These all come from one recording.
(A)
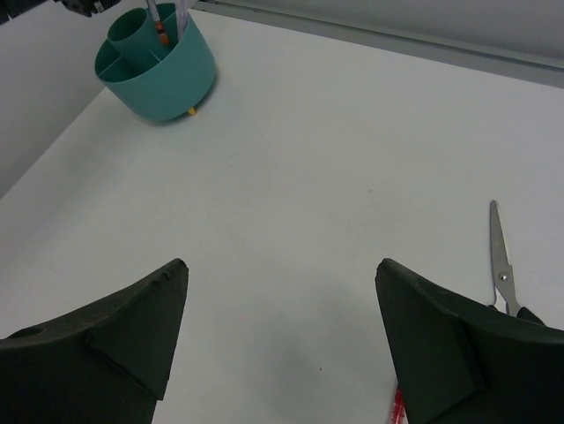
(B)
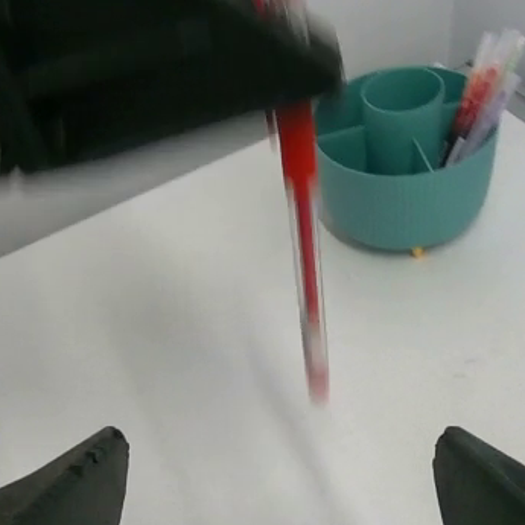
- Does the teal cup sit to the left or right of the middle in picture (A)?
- Left.
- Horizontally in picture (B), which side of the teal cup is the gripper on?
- Left.
